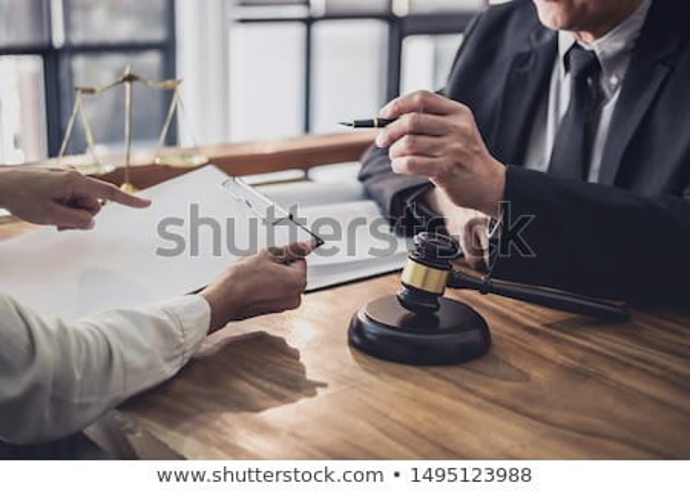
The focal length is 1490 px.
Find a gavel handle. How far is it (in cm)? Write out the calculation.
Pixel: (542, 296)
Edges: (450, 278), (629, 315)
Size in the image = sqrt((629 - 450)^2 + (315 - 278)^2) = 183 px
Real size: about 14.9 cm
Distance from the camera = focal length * real size / size in the image = 1490 * 14.9 / 183 = 121.3 cm
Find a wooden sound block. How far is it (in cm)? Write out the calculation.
Pixel: (419, 333)
Edges: (350, 329), (489, 336)
Size in the image = sqrt((489 - 350)^2 + (336 - 329)^2) = 139 px
Real size: about 10.7 cm
Distance from the camera = focal length * real size / size in the image = 1490 * 10.7 / 139 = 114.7 cm
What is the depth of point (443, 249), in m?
1.152
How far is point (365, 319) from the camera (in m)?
1.159
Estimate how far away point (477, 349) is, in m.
1.142
